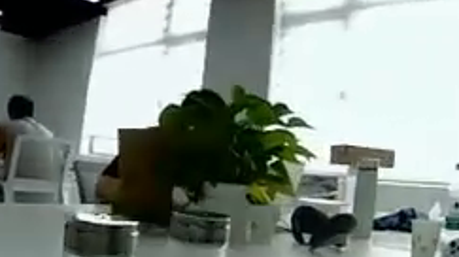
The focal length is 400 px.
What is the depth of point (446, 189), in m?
1.887
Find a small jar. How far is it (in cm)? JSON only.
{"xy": [99, 242], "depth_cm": 25.2}
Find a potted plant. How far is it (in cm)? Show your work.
Location: (233, 150)
Opposite edges: (171, 161), (293, 133)
Size in pixels = sqrt((293 - 171)**2 + (161 - 133)**2) = 125 px
Real size ~ 30.4 cm
Distance = focal length * real size / size in pixels = 400 * 30.4 / 125 = 97.3 cm
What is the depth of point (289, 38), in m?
2.777
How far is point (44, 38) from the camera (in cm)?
528.8
